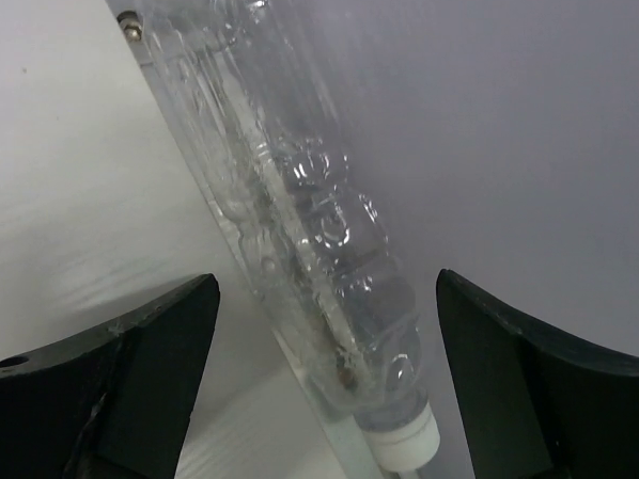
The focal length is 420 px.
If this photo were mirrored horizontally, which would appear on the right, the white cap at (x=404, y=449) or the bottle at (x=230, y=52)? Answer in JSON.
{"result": "the bottle"}
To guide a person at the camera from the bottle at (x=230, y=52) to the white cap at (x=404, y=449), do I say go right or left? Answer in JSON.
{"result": "right"}
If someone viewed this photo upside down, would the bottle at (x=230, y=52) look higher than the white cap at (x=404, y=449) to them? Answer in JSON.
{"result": "no"}
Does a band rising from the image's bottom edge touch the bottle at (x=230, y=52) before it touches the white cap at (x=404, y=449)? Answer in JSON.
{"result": "no"}
